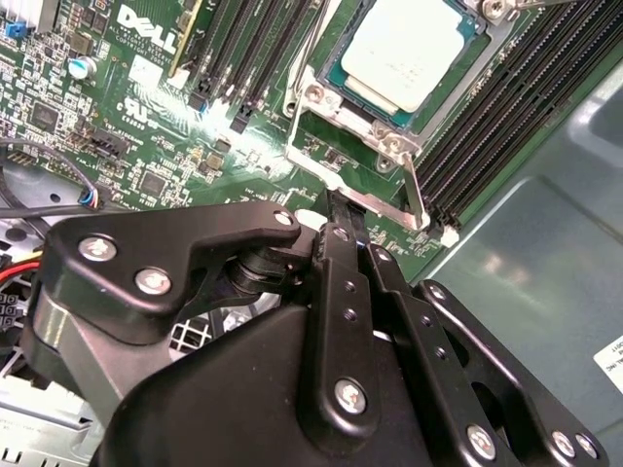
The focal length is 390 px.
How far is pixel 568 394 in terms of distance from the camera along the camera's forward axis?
13.4 centimetres

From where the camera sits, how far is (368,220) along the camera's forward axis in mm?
221

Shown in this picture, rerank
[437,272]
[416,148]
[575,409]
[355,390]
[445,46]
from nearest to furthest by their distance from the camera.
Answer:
[355,390] → [575,409] → [445,46] → [416,148] → [437,272]

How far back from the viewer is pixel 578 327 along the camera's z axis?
0.464ft

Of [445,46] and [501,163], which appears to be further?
[501,163]

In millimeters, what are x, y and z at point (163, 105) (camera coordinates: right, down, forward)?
(-71, -61, 186)

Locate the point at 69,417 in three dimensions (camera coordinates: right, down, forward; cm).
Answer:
(-11.7, 9.1, 18.6)

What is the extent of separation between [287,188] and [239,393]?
0.16 metres

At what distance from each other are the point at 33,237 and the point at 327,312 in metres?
0.24

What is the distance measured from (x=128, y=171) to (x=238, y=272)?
5.10 inches

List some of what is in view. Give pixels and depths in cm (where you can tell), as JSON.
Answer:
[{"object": "cpu cover", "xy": [316, 95], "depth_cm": 17.8}, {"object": "thin silver locking lever", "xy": [416, 195]}]

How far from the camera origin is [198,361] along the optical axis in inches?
2.51

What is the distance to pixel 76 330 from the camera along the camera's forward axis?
0.07 meters

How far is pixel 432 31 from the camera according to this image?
163mm

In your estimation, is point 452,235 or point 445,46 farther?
point 452,235

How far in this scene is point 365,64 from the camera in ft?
0.55

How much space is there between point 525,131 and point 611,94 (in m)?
0.04

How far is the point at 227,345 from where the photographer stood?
2.73 inches
